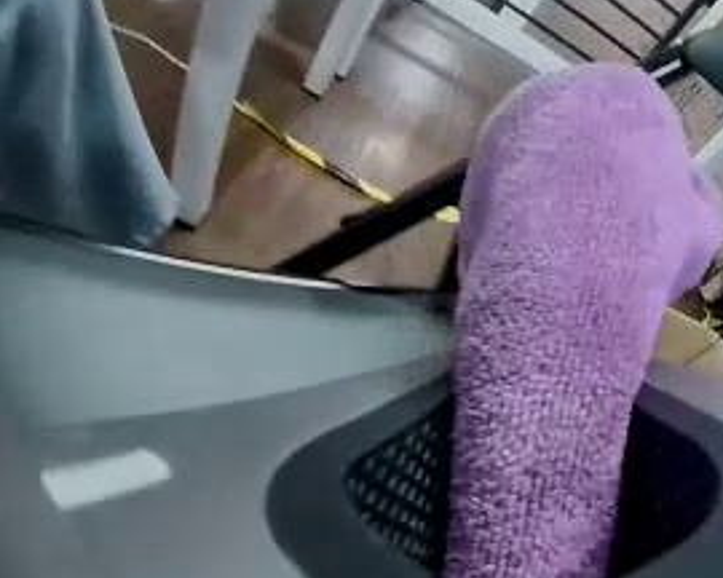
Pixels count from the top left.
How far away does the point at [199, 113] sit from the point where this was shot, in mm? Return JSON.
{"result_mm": 504}
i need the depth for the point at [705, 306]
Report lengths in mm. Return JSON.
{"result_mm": 1105}
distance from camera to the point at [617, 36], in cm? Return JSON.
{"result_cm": 166}
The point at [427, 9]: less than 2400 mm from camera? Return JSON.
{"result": true}
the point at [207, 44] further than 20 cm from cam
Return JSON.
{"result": true}
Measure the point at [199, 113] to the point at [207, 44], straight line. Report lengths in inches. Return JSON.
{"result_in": 4}
